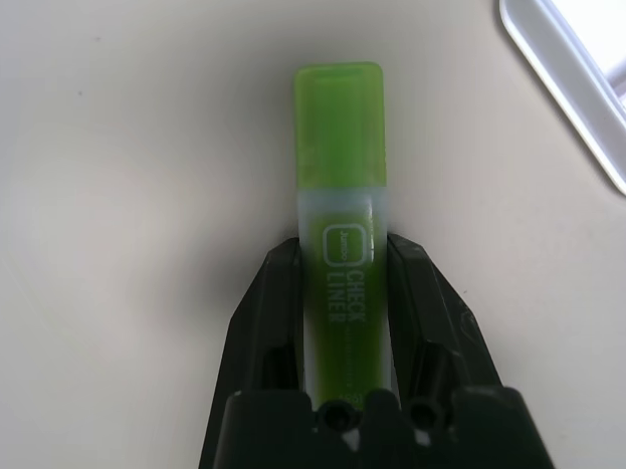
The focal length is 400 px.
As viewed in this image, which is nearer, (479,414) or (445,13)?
(479,414)

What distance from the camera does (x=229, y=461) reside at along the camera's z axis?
56mm

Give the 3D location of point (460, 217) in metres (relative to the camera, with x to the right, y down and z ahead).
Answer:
(0.045, -0.005, 0.119)

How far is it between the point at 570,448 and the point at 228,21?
0.536 feet

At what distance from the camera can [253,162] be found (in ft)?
0.391

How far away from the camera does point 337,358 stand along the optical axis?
0.366ft

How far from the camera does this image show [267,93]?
116 mm

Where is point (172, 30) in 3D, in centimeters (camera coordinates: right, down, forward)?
(-4.1, -6.0, 11.5)

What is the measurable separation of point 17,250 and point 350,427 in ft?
0.402

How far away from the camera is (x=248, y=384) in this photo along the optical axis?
0.070 m

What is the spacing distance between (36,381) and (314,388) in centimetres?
9.6

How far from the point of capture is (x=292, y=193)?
0.122m

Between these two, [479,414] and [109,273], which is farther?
[109,273]

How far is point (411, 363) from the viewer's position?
0.084 meters

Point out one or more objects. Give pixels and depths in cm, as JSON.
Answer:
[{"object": "green highlighter", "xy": [340, 206], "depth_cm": 10.7}]

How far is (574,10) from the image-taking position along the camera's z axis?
0.354 ft

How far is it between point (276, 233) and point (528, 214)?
0.252 ft
